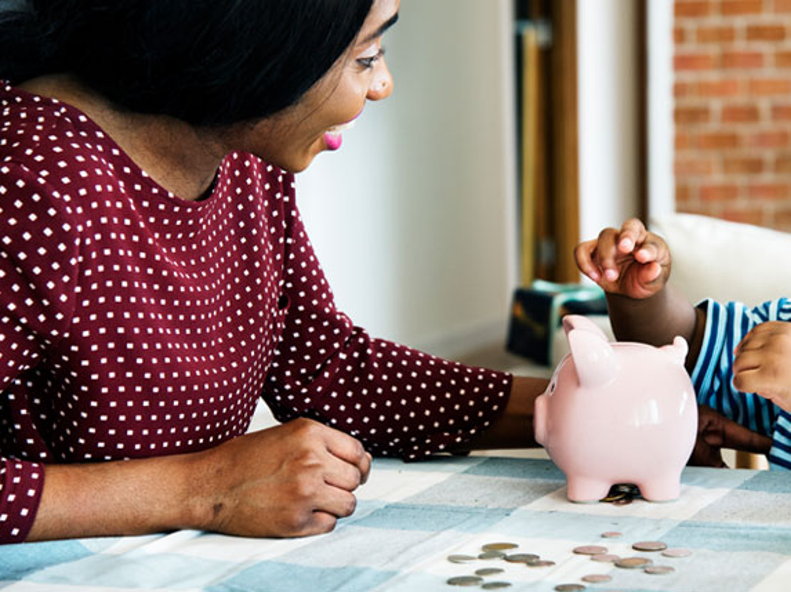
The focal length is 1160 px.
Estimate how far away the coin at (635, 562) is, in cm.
77.3
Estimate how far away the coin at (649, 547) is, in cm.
80.8
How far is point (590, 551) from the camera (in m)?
0.802
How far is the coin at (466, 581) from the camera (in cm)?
74.5
